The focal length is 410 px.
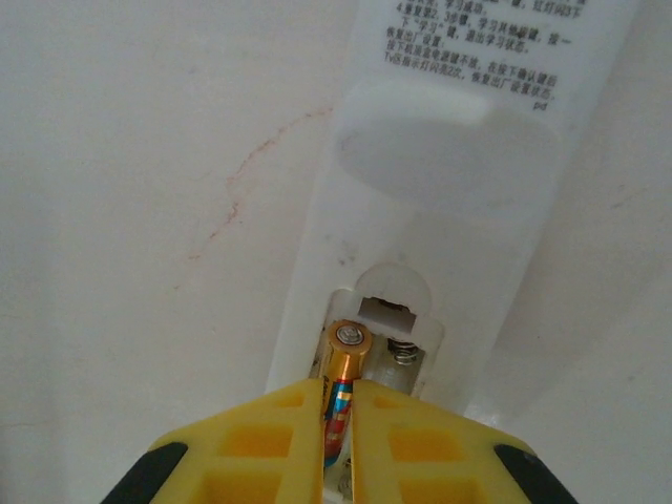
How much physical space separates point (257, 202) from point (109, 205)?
4.8 centimetres

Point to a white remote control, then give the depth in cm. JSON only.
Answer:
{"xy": [452, 158], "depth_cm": 7.8}

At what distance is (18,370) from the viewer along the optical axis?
0.492ft

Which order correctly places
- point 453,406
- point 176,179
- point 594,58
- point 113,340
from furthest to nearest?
point 113,340
point 176,179
point 453,406
point 594,58

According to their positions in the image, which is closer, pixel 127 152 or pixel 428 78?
pixel 428 78

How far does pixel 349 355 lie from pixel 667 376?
7.6 centimetres

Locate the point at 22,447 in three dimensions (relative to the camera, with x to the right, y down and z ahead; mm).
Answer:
(-122, 77, 160)

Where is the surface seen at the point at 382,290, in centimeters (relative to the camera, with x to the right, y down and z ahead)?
(1.0, 0.8, 8.8)

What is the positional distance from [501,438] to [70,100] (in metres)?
0.136

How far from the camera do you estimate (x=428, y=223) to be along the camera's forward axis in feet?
0.270

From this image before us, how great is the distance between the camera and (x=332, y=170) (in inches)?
3.40

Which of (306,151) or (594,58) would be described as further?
(306,151)

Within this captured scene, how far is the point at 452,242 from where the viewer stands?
8.2 cm

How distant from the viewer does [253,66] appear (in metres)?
0.102

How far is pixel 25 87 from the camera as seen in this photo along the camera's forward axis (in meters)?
0.120

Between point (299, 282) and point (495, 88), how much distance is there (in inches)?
2.19

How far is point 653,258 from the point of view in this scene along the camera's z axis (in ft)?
0.297

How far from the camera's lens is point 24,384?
0.151m
